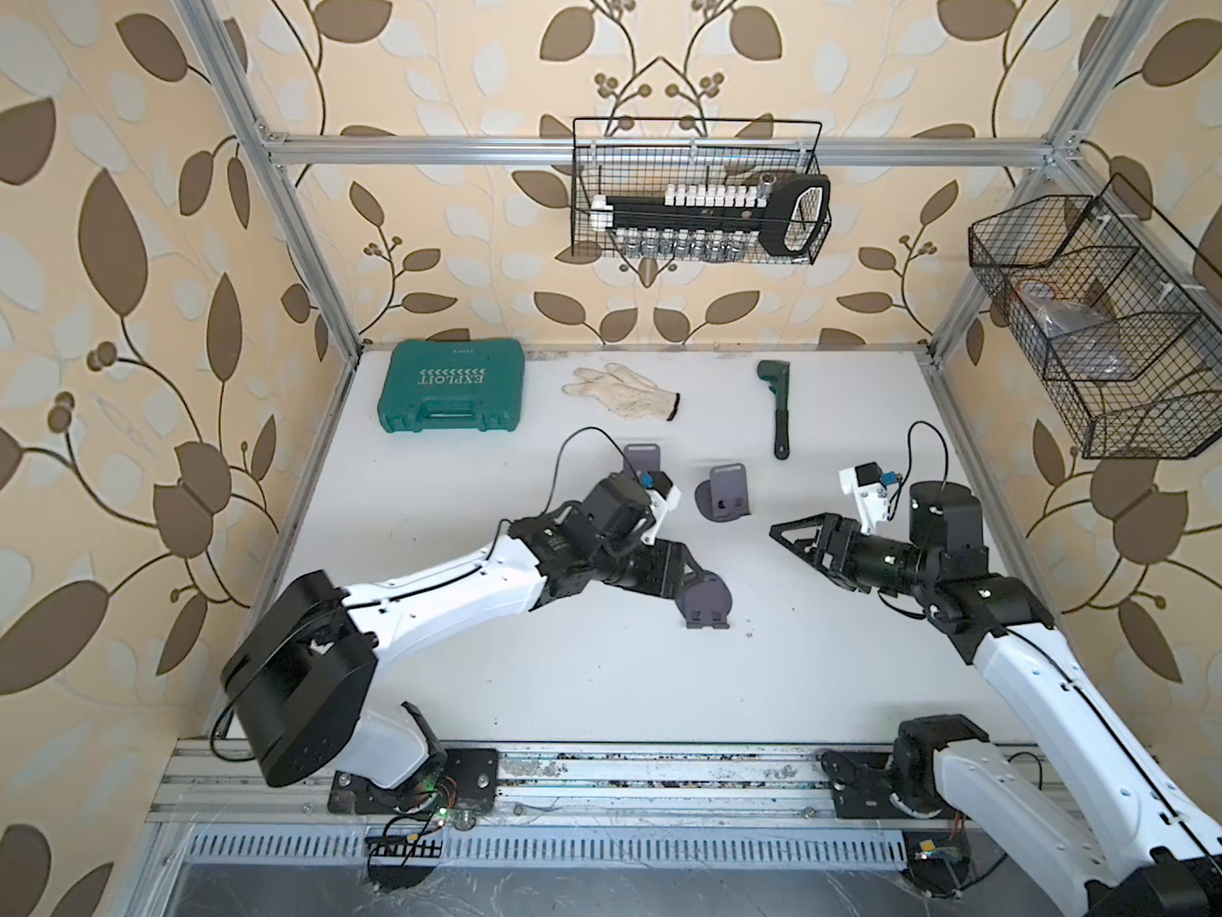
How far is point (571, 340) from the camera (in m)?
1.25
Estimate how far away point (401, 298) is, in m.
1.18
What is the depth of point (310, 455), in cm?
113.2
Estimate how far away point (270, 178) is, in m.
0.95
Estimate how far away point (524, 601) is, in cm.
57.3
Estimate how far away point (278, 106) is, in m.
0.91
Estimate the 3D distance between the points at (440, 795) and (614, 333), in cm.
82.3
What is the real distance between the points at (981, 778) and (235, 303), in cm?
109.0
